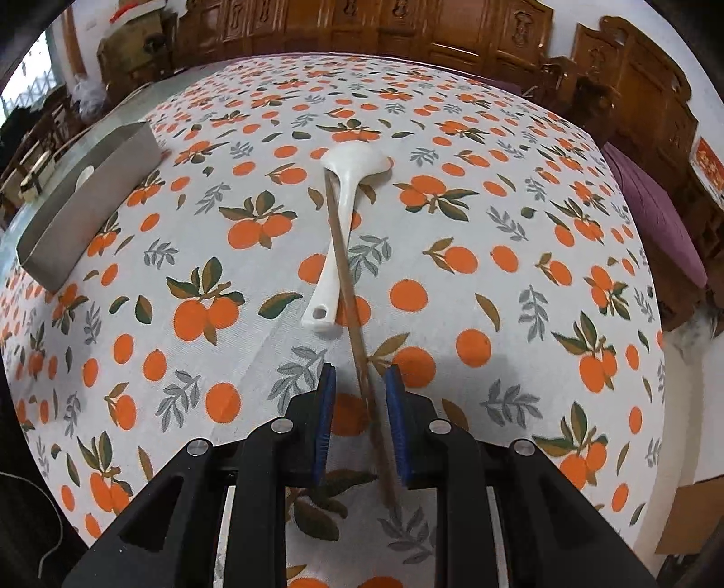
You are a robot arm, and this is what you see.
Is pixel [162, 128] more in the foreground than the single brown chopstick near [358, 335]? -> nope
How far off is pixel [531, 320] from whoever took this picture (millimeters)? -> Maybe 146 mm.
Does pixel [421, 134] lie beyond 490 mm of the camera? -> nope
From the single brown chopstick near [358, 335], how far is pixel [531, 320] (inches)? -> That's roughly 4 in.
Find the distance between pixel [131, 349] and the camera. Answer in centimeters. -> It's roughly 13 cm from the lens.
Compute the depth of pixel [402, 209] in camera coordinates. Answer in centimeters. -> Roughly 18 cm.
